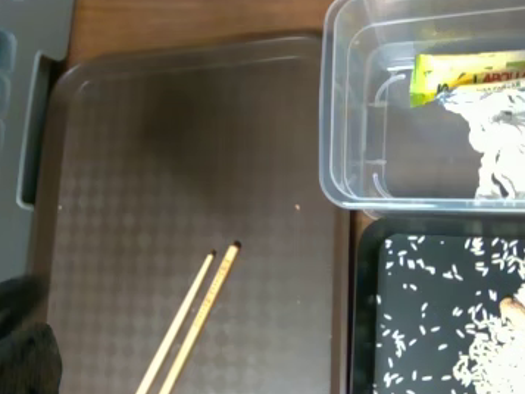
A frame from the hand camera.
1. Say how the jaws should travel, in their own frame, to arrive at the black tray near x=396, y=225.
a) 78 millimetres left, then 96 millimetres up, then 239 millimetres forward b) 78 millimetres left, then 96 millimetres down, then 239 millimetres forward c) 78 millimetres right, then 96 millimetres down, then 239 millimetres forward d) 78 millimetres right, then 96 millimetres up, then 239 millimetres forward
c) 78 millimetres right, then 96 millimetres down, then 239 millimetres forward
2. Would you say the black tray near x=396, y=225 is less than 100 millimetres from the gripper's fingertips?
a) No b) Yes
a) No
